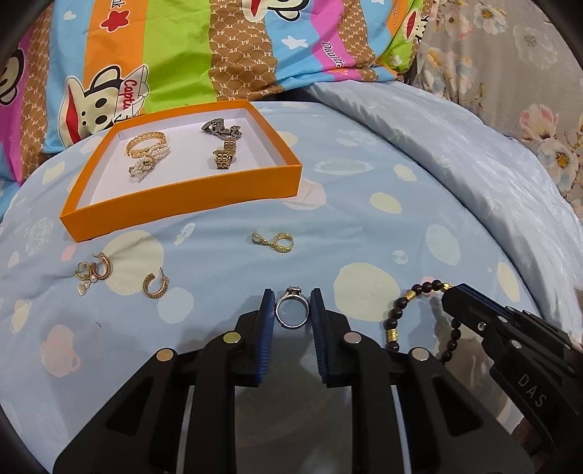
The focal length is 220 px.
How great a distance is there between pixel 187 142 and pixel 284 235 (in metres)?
0.18

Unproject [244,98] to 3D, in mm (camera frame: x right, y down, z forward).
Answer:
(-95, -283, 389)

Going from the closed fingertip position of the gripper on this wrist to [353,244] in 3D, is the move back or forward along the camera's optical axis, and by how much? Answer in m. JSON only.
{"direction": "forward", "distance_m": 0.035}

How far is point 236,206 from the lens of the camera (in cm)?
17.0

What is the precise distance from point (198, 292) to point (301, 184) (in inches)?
5.21

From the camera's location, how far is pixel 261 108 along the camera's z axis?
342 mm

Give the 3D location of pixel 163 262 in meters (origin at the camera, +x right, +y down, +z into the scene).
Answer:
(-0.086, 0.017, 0.133)

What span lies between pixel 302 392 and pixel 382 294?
0.08 metres

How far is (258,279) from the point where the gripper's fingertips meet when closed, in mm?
23

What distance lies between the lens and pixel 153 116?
242 mm

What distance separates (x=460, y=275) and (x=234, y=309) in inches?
7.41

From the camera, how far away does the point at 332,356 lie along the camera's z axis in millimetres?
70

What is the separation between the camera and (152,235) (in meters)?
0.14

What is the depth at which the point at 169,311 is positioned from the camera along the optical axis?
0.11 meters

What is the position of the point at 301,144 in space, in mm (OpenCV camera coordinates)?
(12, -115, 261)

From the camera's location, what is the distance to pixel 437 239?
0.18 meters

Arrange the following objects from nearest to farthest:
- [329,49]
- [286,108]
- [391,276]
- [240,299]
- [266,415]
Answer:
[266,415] → [240,299] → [391,276] → [286,108] → [329,49]

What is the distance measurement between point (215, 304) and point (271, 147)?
0.17 m

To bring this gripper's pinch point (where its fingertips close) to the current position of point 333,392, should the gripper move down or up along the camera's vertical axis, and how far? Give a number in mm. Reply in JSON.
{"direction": "down", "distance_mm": 48}

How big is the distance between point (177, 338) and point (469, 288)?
184 millimetres

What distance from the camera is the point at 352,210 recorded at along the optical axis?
191 millimetres

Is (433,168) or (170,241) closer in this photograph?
(170,241)

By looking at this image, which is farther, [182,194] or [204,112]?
[204,112]

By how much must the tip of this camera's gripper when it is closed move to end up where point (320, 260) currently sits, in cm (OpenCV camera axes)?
(2.0, -1.9, 2.1)

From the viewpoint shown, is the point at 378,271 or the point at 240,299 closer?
the point at 240,299

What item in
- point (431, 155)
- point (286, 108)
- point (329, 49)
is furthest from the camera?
point (329, 49)

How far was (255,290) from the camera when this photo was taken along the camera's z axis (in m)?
0.13
